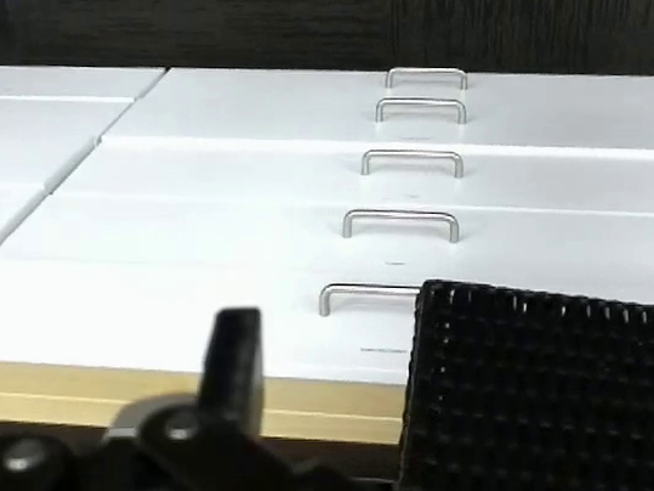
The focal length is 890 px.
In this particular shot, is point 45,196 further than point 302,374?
Yes

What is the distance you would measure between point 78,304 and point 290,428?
0.24 meters

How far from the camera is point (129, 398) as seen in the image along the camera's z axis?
0.66 meters

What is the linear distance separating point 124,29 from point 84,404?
917 mm

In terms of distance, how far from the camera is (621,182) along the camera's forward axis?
3.154 feet

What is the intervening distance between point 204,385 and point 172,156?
3.121ft

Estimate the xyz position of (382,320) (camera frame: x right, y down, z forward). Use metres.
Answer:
(0.046, 0.062, 0.734)

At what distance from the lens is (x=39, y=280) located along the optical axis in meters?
0.81

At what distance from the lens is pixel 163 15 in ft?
4.64

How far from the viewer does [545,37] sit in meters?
1.32

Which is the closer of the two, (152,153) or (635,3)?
(152,153)

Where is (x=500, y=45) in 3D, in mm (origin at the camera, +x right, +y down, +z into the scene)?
(262, -301, 1342)

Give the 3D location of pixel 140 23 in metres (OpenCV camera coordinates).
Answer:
(-0.297, -0.353, 1.426)

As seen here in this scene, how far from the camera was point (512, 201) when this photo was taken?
931 millimetres

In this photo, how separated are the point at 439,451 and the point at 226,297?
0.39 m

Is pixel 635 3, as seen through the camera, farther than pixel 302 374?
Yes

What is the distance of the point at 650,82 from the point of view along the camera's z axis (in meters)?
1.25

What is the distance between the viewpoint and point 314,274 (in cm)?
80.2

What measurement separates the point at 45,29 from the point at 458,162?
0.80 m

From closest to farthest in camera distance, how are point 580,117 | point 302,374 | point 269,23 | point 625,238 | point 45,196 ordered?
point 302,374
point 625,238
point 45,196
point 580,117
point 269,23

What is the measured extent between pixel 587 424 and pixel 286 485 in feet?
1.20

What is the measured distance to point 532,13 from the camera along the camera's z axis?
1.31m

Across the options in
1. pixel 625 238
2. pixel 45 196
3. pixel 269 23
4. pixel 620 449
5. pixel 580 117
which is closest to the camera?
pixel 620 449
